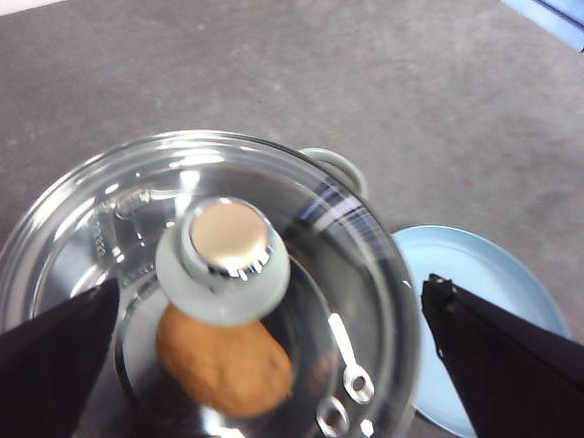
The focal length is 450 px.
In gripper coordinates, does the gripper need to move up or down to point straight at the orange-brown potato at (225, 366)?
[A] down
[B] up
A
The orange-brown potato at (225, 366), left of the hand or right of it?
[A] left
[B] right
A
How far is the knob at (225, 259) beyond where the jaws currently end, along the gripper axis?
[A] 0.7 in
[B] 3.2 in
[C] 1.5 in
B
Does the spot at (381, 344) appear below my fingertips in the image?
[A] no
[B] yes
B
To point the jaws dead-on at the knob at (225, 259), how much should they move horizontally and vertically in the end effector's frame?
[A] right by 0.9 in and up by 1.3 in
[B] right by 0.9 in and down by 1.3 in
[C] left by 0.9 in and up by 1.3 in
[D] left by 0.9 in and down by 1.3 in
D
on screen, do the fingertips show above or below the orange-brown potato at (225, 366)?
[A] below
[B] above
B
